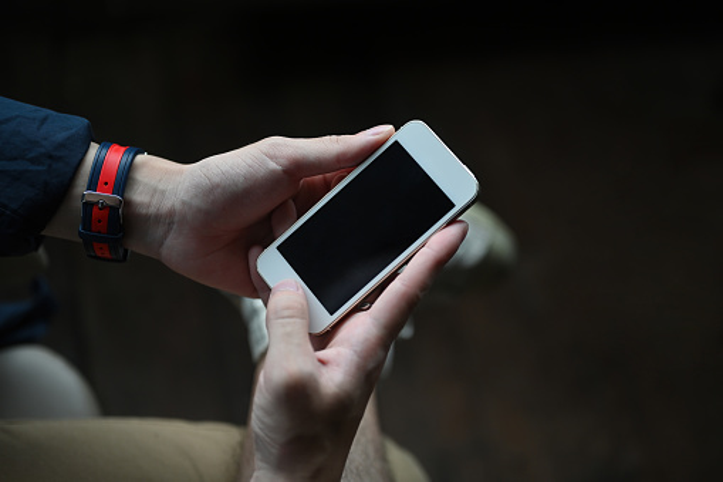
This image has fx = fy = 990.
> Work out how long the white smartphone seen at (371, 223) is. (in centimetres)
13.1
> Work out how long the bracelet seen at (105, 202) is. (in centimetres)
6.8
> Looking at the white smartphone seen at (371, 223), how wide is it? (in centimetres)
5.9
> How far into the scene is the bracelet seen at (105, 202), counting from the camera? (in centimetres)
57.9
